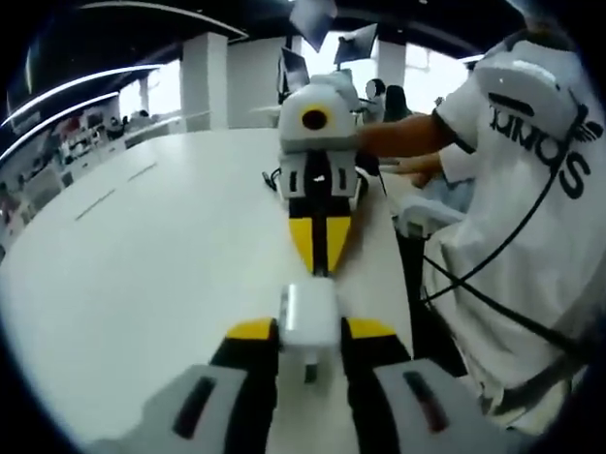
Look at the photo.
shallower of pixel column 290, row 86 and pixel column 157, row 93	Pixel column 290, row 86.
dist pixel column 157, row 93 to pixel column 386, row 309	6.354 metres.
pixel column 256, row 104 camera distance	4.400 metres.
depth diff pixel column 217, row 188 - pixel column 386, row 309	0.171 metres.
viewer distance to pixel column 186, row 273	0.171 metres.
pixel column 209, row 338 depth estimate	0.122 metres.
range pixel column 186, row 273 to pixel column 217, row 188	0.187 metres.
